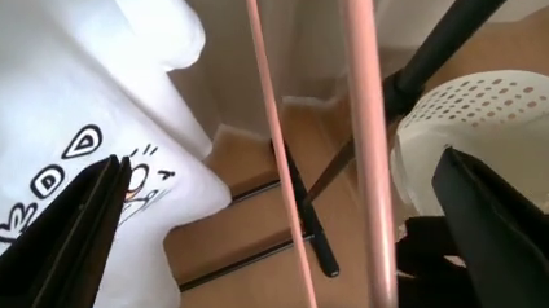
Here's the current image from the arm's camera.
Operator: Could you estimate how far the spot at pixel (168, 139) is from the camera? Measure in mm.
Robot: 444 millimeters.
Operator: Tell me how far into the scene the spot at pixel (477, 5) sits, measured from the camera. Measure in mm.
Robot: I'd estimate 213 millimeters.
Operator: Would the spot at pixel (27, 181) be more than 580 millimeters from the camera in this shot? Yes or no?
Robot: no
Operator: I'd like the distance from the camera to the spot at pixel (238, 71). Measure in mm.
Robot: About 846 millimeters from the camera.
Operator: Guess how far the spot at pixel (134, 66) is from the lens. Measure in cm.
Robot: That's 36.1 centimeters.
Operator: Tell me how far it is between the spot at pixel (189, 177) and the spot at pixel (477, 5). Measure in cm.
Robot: Close to 40.6 centimeters.
